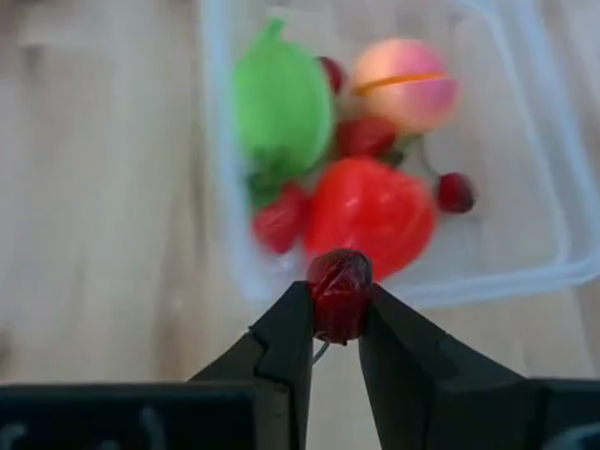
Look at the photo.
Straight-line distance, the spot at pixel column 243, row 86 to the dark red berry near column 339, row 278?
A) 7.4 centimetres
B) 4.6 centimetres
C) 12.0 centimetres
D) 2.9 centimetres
C)
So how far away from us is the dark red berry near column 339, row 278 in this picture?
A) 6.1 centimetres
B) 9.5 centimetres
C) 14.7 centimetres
B)
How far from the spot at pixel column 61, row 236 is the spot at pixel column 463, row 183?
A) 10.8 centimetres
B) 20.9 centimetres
B)
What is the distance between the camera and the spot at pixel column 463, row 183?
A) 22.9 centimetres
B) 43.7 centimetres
A)
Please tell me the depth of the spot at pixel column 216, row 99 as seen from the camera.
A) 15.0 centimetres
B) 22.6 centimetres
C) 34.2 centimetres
B)
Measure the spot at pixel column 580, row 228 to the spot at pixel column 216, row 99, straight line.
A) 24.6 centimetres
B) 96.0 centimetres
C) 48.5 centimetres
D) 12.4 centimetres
A)
